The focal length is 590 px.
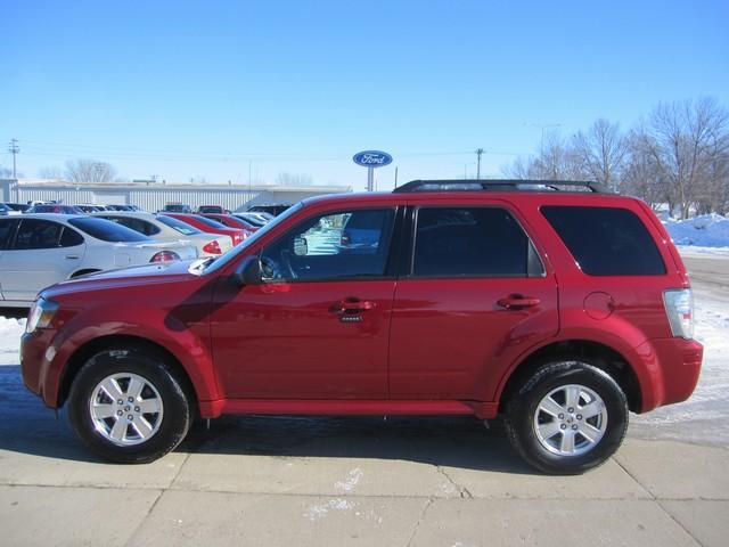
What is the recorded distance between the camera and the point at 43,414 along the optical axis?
4961mm

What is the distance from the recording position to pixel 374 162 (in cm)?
1672

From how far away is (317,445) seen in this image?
174 inches

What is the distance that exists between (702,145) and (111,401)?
58162 mm

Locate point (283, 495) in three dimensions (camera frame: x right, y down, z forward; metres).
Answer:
(-0.50, 1.35, 3.62)

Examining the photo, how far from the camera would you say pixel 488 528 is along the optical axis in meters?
3.25

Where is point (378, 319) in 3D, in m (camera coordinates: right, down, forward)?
(0.09, 0.30, 3.80)

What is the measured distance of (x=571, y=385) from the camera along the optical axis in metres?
3.87

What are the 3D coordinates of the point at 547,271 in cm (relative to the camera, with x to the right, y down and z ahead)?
(119, -1, 385)

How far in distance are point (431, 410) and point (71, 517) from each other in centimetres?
223

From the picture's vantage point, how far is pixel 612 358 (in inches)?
156

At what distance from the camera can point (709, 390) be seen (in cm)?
564

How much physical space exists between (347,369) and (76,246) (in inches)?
250

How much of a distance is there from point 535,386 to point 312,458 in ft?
5.30

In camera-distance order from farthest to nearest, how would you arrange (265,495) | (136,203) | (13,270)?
(136,203) → (13,270) → (265,495)

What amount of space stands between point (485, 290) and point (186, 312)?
195 cm

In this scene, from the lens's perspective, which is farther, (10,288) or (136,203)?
(136,203)

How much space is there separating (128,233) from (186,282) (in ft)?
19.8

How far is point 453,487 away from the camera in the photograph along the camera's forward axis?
3746 millimetres

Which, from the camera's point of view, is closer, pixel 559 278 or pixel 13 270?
pixel 559 278

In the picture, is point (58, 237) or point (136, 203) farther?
point (136, 203)

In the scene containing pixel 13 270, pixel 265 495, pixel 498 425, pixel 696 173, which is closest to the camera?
pixel 265 495

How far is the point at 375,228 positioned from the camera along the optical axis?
4020mm
